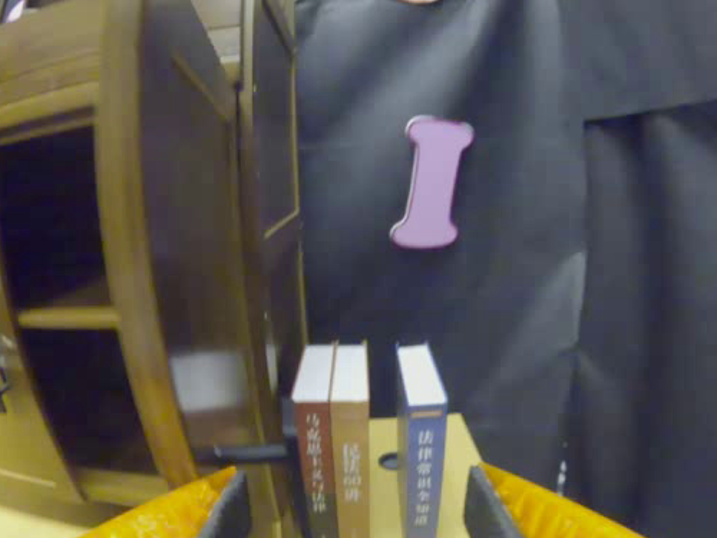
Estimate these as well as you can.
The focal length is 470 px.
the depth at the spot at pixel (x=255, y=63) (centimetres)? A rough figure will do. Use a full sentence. Seen from the camera, the spot at pixel (x=255, y=63) lies at a depth of 36 centimetres.
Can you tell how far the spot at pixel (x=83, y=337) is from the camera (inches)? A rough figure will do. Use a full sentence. The spot at pixel (x=83, y=337) sits 29 inches from the camera.
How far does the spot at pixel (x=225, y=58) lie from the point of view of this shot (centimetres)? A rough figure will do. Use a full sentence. The range from the camera to the spot at pixel (x=225, y=58) is 34 centimetres.
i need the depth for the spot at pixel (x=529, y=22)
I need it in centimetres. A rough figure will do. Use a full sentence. The spot at pixel (x=529, y=22) sits 86 centimetres from the camera.
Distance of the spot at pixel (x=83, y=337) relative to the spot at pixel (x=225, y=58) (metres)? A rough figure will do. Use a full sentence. The actual distance between the spot at pixel (x=225, y=58) and the spot at pixel (x=83, y=337) is close to 0.67 metres.
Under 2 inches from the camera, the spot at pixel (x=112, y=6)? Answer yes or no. No
